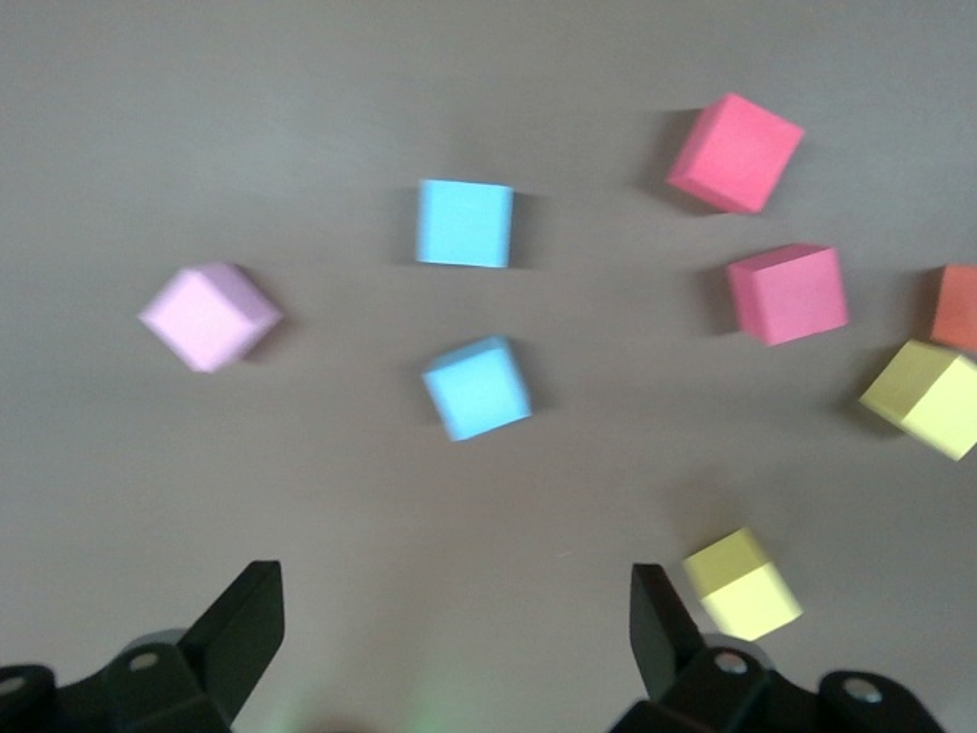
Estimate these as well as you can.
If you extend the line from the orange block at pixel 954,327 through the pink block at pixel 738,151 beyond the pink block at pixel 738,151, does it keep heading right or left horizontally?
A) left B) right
A

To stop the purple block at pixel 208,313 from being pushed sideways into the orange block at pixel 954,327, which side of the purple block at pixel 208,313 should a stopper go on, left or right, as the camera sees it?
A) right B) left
A

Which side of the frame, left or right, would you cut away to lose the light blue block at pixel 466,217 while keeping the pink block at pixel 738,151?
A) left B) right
A

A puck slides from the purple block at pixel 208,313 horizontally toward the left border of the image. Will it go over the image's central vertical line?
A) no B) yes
A

